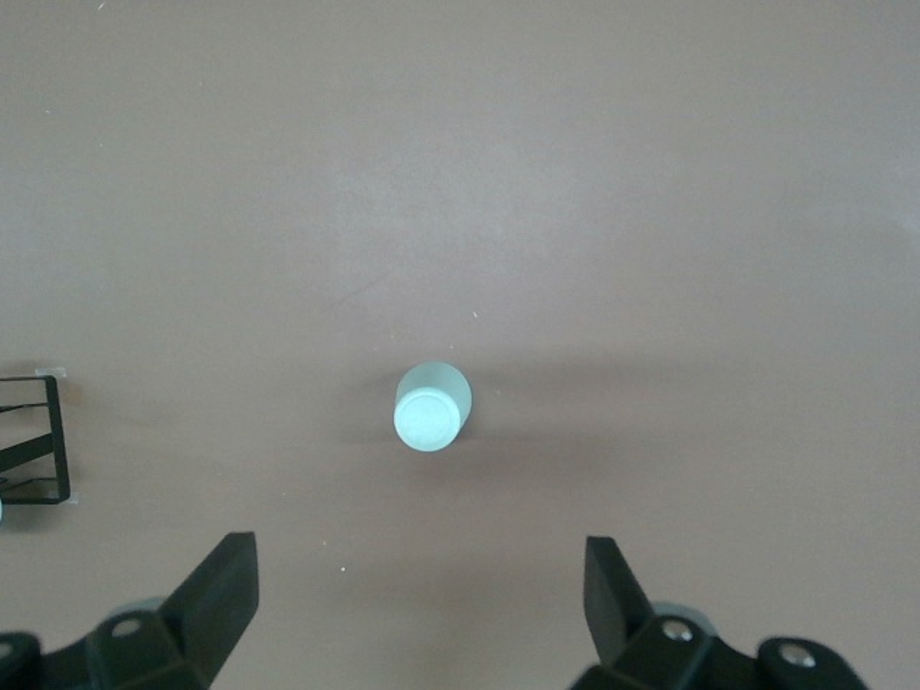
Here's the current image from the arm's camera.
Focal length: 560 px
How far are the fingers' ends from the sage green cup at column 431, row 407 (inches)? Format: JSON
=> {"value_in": 12.1}
